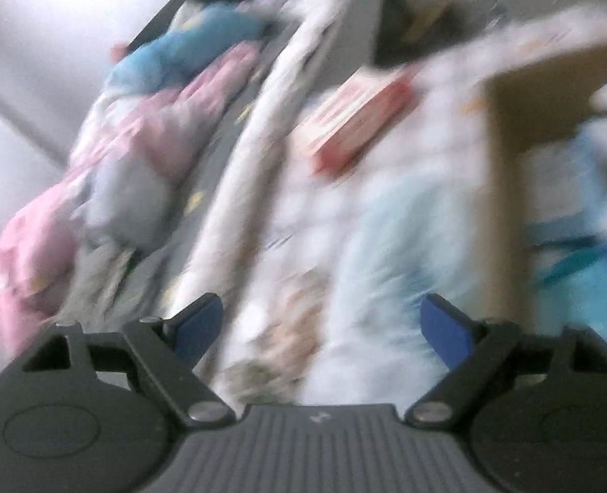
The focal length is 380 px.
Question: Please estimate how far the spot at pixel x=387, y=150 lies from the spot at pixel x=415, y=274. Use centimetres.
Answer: approx. 29.6 centimetres

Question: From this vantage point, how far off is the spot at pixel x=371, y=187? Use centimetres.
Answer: approx. 47.7 centimetres

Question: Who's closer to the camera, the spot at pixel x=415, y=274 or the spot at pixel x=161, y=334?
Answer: the spot at pixel x=161, y=334

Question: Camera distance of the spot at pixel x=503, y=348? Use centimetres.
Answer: approx. 7.4 centimetres

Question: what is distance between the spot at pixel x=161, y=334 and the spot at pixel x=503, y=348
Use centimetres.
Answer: approx. 8.2 centimetres

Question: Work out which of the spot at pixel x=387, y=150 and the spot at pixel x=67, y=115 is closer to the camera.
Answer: the spot at pixel x=387, y=150

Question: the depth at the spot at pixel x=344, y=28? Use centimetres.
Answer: approx. 97.3 centimetres

